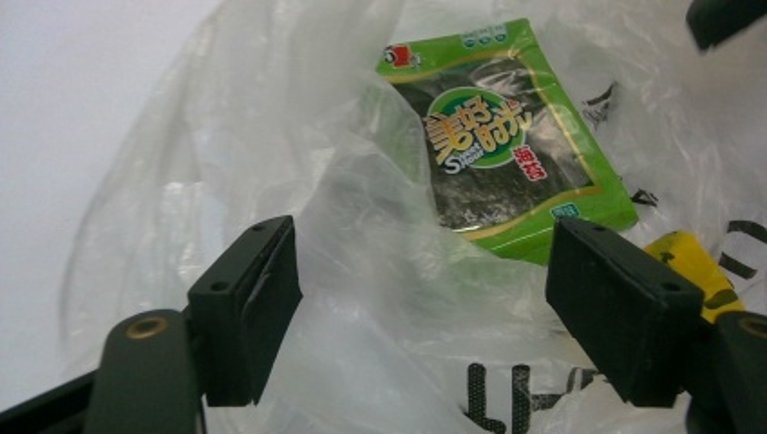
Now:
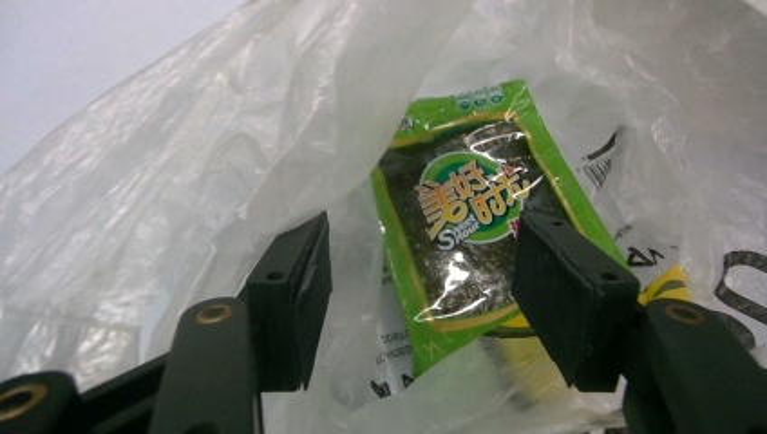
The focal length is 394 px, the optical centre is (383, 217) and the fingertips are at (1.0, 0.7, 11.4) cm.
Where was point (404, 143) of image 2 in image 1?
[411, 79]
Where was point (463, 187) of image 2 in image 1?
[469, 118]
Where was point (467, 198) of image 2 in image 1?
[472, 128]
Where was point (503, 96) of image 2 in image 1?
[507, 35]
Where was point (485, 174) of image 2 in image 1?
[490, 107]
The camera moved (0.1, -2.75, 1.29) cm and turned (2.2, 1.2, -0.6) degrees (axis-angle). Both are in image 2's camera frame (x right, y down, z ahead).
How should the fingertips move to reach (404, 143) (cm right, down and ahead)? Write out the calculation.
Match in image 1: (411, 79)
Lens distortion: small
Without the rotation = (411, 79) rotated by (-2.2, -1.2, 0.6) degrees = (404, 96)
Parallax in y = 96 − 143 = -47 px
Pixels from centre = 96 − 217 = -121 px
Depth = (focal length × move down − pixels from centre × move ahead) / parallax = (394 × (-2.75) − (-121) × 1.29) / (-47) = (-1083.5 − (-156.09)) / (-47) = -927.41 / (-47) = 19.7 cm
Right of the camera = (x − centre x) × depth / focal length = (404 − 383) × 19.7 / 394 = 1.1 cm
Down from the camera = (y − centre y) × depth / focal length = (143 − 217) × 19.7 / 394 = -3.7 cm
From the fingertips = (right, down, depth) − fingertips = (1.1, -3.7, 19.7) − (1.0, 0.7, 11.4) = (0.1, -4.4, 8.3) cm
Would the fingertips close on that exact spot? no
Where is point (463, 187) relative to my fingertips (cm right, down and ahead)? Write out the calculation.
Match in image 1: (469, 118)
Lens distortion: small
Without the rotation = (469, 118) rotated by (-2.2, -1.2, 0.6) degrees = (461, 135)
Parallax in y = 135 − 187 = -52 px
Pixels from centre = 135 − 217 = -82 px
Depth = (focal length × move down − pixels from centre × move ahead) / parallax = (394 × (-2.75) − (-82) × 1.29) / (-52) = (-1083.5 − (-105.78)) / (-52) = -977.72 / (-52) = 18.8 cm
Right of the camera = (x − centre x) × depth / focal length = (463 − 383) × 18.8 / 394 = 3.8 cm
Down from the camera = (y − centre y) × depth / focal length = (187 − 217) × 18.8 / 394 = -1.4 cm
From the fingertips = (right, down, depth) − fingertips = (3.8, -1.4, 18.8) − (1.0, 0.7, 11.4) = (2.8, -2.1, 7.4) cm
Would the fingertips close on that exact spot? no
